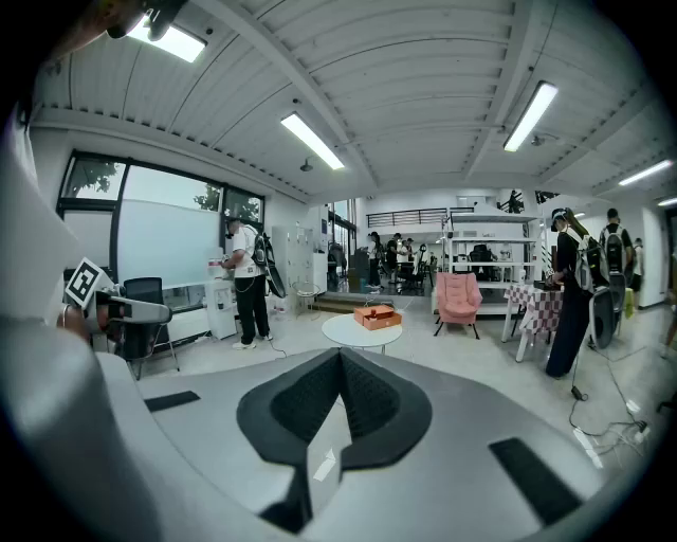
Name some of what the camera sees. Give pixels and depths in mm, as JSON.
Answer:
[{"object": "box", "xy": [377, 315], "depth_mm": 1046}]

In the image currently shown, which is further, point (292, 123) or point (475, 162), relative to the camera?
point (475, 162)

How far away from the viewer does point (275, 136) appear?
1875 millimetres

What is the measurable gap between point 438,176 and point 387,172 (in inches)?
45.27

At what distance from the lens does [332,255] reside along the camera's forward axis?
18.048 feet

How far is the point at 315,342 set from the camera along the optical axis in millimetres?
2134

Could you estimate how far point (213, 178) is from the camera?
222.7 cm

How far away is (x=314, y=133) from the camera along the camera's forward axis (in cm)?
153.1

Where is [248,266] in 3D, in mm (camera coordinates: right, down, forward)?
(-1156, -22, 1840)

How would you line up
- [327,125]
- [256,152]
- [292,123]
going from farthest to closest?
[256,152] > [327,125] > [292,123]

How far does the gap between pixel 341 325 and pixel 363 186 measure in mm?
3583

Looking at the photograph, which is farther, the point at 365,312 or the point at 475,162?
the point at 475,162

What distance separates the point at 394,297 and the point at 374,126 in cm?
326.5

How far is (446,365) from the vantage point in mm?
1383

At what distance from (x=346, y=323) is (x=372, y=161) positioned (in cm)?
299.3

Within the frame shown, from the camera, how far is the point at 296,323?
2.818m

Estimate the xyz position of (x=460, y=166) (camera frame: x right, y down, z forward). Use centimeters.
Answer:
(243.7, -205.8, 247.9)

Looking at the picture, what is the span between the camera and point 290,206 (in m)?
3.813
